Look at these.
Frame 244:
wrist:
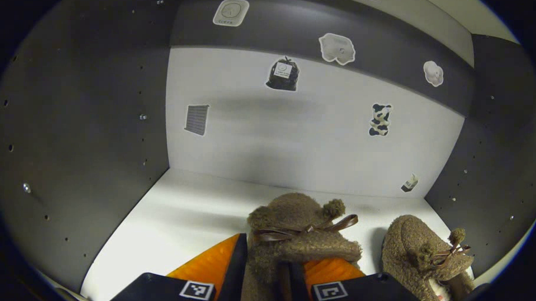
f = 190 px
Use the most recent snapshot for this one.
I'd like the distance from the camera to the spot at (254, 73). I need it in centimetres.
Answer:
32.0 cm
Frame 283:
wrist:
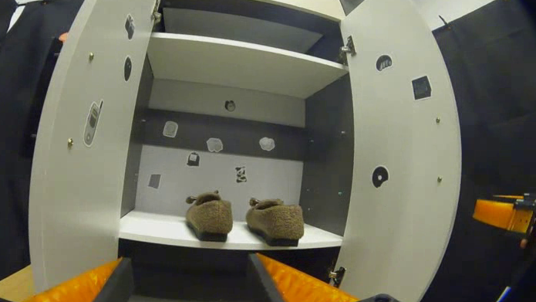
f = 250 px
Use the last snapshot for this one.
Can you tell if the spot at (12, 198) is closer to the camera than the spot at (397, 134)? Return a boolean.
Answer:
false
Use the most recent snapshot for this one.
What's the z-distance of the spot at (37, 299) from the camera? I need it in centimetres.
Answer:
5.1 cm
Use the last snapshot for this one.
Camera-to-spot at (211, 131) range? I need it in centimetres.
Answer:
65.8 cm
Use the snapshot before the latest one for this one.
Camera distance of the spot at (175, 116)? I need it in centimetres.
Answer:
36.8 cm
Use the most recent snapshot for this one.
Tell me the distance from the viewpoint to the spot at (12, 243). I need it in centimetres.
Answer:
50.2 cm
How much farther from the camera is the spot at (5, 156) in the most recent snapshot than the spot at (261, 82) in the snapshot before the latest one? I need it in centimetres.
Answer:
18.2 cm
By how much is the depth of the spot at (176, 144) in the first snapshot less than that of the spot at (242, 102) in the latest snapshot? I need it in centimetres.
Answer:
29.6 cm
